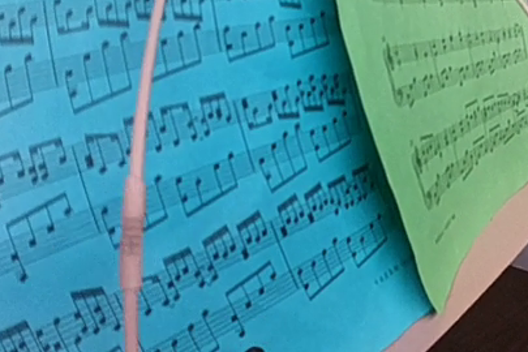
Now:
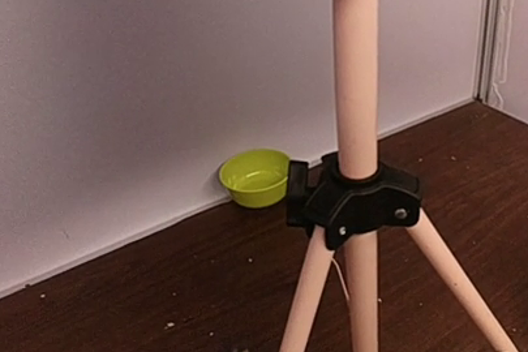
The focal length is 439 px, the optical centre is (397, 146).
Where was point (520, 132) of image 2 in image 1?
[512, 278]
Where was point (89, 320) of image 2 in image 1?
out of view
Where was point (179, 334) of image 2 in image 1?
out of view
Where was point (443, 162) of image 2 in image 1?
hidden
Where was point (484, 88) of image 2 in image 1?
hidden
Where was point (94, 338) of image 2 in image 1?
out of view
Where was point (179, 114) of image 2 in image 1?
hidden
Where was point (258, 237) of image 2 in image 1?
out of view
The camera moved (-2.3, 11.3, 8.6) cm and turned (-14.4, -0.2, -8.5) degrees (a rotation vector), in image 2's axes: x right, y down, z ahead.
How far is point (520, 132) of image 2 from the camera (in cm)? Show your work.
In image 1: (512, 278)
Lens distortion: too large to triangulate
Estimated depth: about 85.2 cm
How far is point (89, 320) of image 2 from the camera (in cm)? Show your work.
In image 1: out of view, so can't triangulate
Estimated depth: about 42.3 cm
